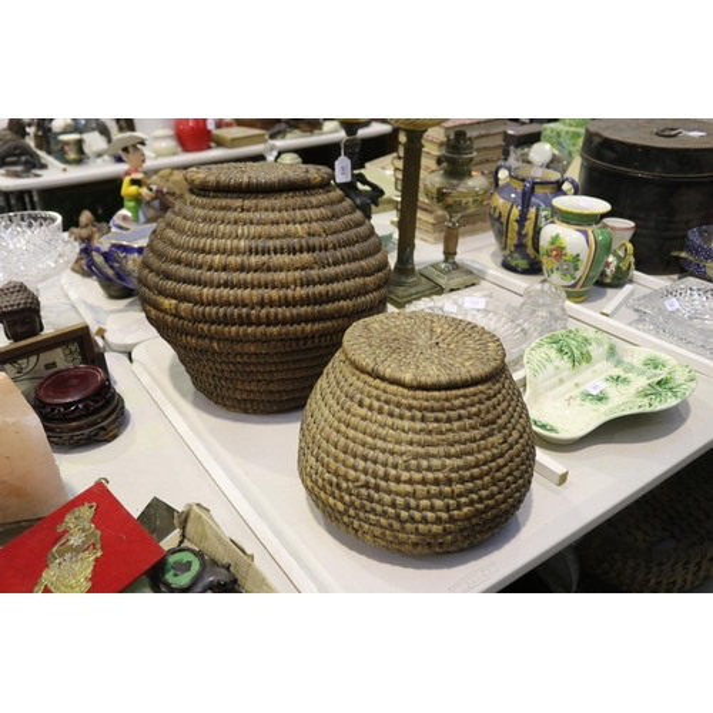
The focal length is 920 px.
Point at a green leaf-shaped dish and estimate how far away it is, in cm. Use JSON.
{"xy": [596, 382], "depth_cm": 154.8}
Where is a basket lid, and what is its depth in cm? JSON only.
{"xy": [424, 350], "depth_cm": 124.2}
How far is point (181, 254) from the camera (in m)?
1.349
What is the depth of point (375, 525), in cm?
120.3
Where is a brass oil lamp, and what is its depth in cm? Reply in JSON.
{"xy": [455, 204], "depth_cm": 183.9}
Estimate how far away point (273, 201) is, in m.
1.357
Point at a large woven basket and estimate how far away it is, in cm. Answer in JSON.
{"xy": [261, 280], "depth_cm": 132.6}
